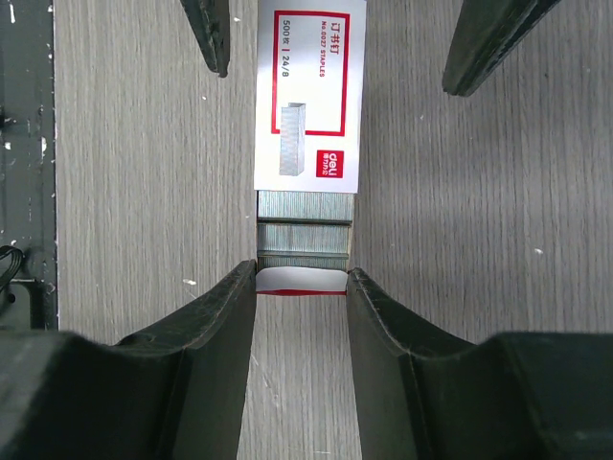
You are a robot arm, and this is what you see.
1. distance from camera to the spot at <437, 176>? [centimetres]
19.9cm
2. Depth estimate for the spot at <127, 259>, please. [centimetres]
23.6cm
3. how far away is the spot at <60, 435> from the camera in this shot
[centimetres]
3.6cm
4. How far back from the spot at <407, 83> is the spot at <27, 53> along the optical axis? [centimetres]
4.7cm
